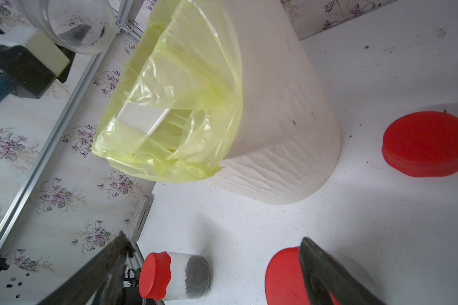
- Give me the range from the camera to the red lid at pixel (155, 271).
- ~30.9 cm
- need to line the fingers up with the red lid at pixel (155, 271), which way, left or right?
- Left
- relative position of the yellow bag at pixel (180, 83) wrt fingertips in gripper coords
- Left: 2.0 cm; up: 7.1 cm; forward: 5.4 cm
- How much should the hand move in the plane perpendicular to the gripper's axis to point right at the red cap at pixel (285, 287)?
- Right: 6.5 cm; down: 8.5 cm
- how much further forward from the fingertips to the red cap at pixel (285, 287)
- ~2.6 cm
